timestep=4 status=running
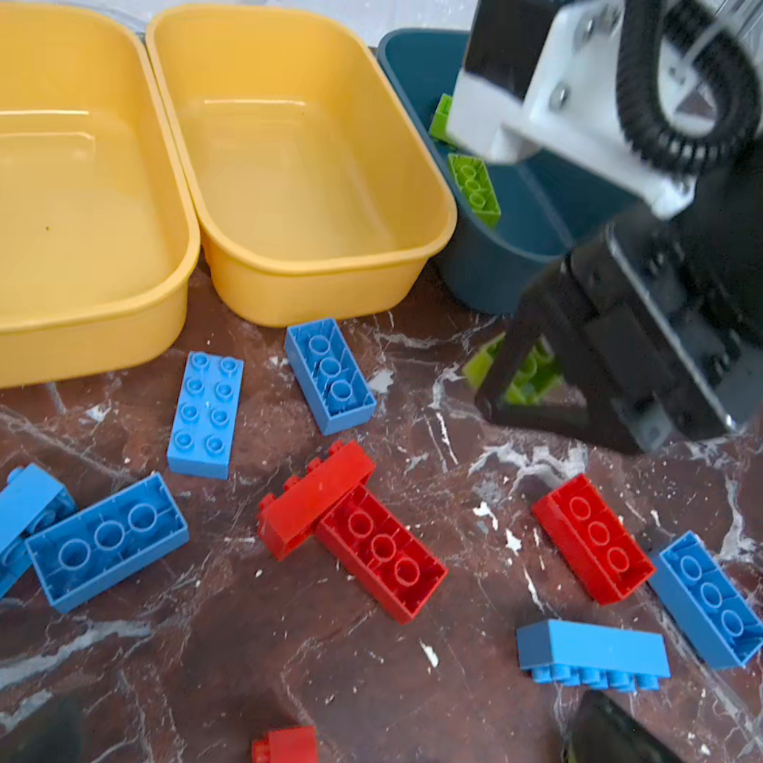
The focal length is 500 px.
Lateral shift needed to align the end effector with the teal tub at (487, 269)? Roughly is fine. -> right 4 inches
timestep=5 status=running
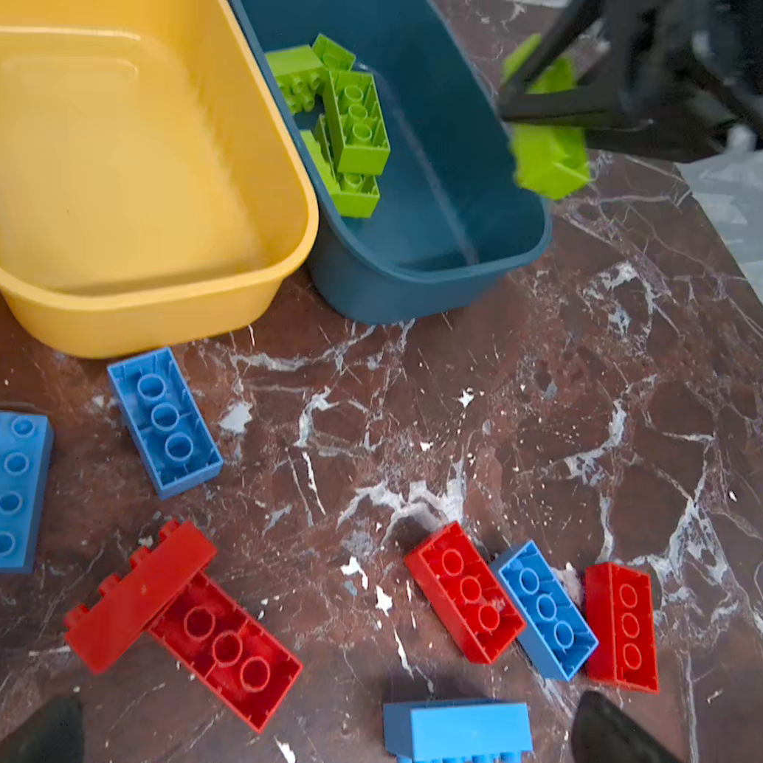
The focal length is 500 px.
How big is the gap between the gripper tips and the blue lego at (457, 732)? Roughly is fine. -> 6 inches
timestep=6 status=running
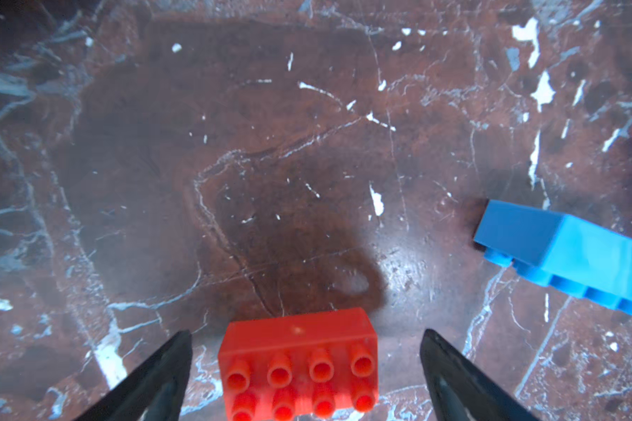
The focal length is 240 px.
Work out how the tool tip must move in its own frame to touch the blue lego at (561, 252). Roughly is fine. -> right 3 inches; up 2 inches; forward 0 inches
